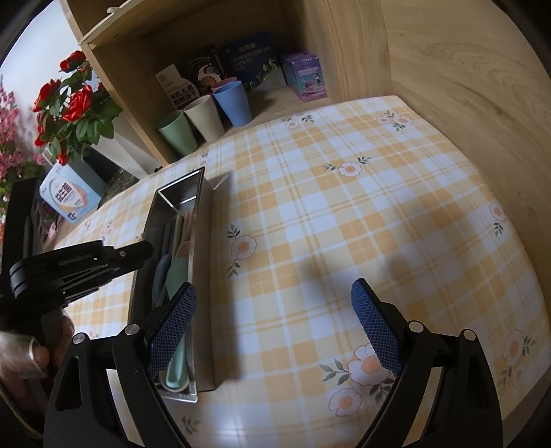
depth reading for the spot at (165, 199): 31.1 centimetres.
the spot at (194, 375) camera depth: 12.9 centimetres.
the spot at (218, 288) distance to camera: 21.7 centimetres.
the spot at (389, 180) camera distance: 22.9 centimetres.
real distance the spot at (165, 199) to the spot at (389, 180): 32.7 centimetres.
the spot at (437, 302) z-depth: 13.9 centimetres.
